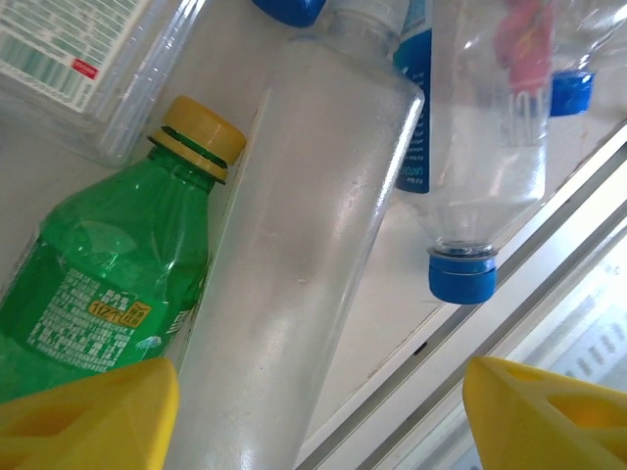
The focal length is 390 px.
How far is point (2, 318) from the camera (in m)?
0.120
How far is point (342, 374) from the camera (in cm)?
21.2
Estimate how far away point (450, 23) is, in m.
0.148
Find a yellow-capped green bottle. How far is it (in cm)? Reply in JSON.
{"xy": [108, 275], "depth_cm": 12.1}
